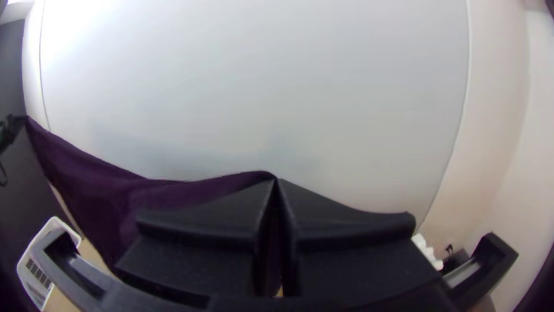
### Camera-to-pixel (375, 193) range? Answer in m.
about 0.582 meters

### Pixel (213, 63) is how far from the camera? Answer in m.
about 0.435 meters

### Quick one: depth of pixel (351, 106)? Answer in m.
about 0.475 meters

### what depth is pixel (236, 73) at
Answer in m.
about 0.445 meters

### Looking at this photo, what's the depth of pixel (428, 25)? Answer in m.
about 0.382 meters

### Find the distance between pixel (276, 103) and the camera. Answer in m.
about 0.472 meters

